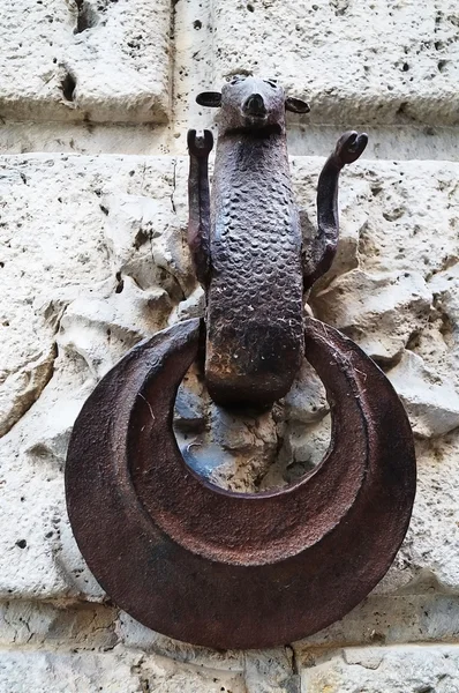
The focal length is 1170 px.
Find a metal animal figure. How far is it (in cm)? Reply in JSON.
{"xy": [250, 359], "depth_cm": 65.7}
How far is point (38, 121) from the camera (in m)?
0.846
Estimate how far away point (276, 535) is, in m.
0.680
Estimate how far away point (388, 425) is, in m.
0.697
